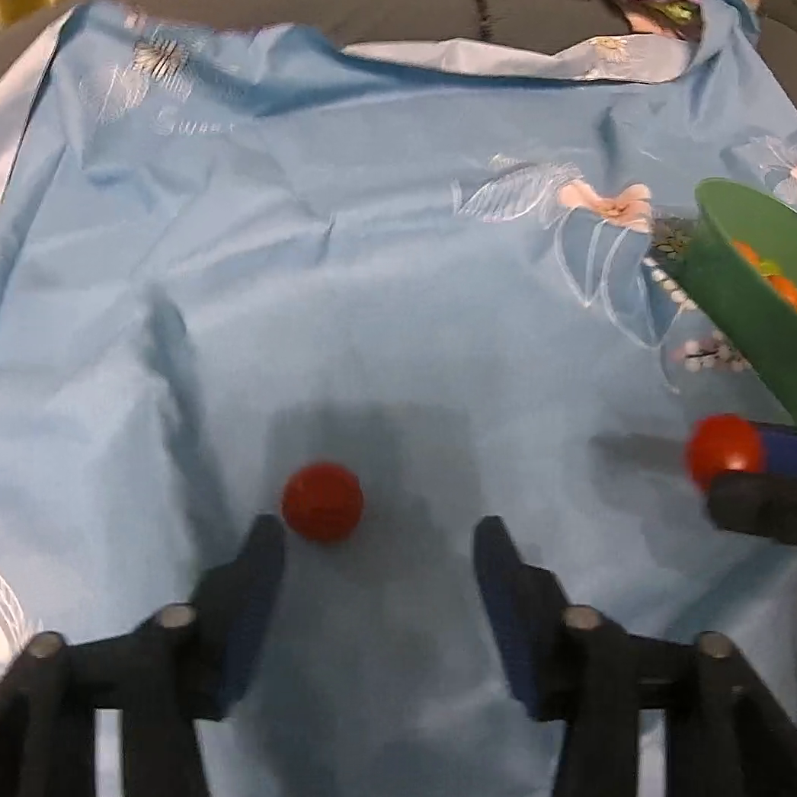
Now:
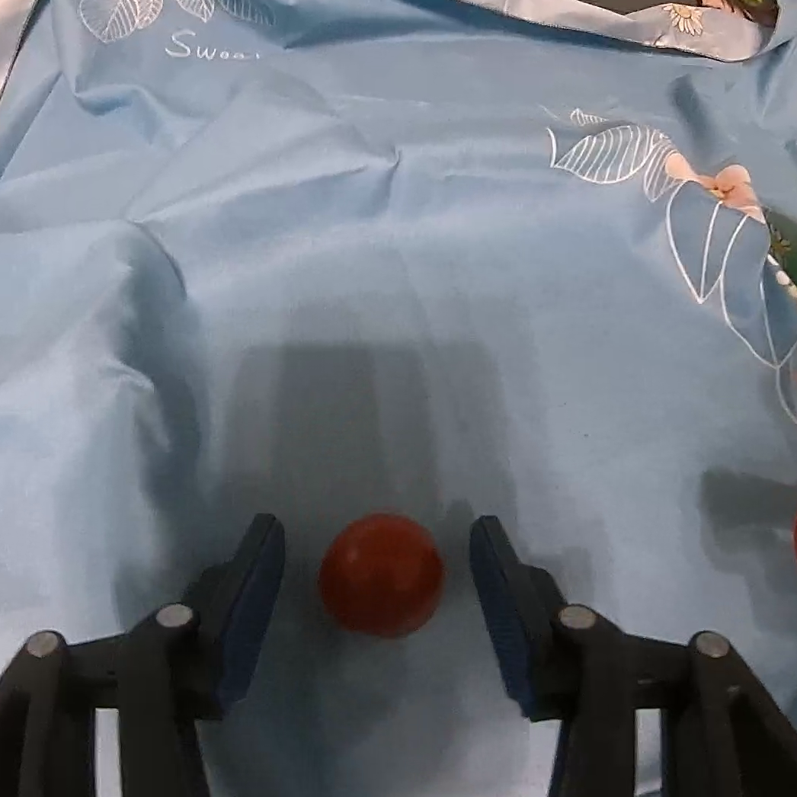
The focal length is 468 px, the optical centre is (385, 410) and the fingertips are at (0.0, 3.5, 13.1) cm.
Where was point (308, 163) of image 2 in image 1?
[271, 230]
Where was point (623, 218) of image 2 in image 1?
[519, 245]
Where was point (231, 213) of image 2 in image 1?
[215, 272]
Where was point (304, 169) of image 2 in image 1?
[267, 235]
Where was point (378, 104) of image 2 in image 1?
[327, 172]
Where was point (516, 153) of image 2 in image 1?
[425, 207]
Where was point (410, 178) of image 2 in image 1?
[343, 237]
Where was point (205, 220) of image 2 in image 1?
[196, 278]
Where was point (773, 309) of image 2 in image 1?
[652, 302]
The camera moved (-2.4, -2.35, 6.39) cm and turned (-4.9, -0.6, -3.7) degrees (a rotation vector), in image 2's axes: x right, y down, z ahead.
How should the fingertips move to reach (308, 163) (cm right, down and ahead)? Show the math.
Same point in image 1: (271, 230)
Lens distortion: too large to triangulate
Depth ≈ 16.4 cm
Right of the camera ≈ -3.0 cm
Down from the camera ≈ -9.7 cm
From the fingertips = (right, down, depth) − fingertips = (-3.0, -9.7, 16.4) − (0.0, 3.5, 13.1) = (-3.0, -13.2, 3.3) cm
Between the fingers? no
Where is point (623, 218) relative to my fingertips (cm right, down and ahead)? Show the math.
Same point in image 1: (519, 245)
Lens distortion: too large to triangulate
Depth ≈ 20.2 cm
Right of the camera ≈ 12.2 cm
Down from the camera ≈ -9.8 cm
From the fingertips = (right, down, depth) − fingertips = (12.2, -9.8, 20.2) − (0.0, 3.5, 13.1) = (12.2, -13.3, 7.1) cm
Between the fingers? no
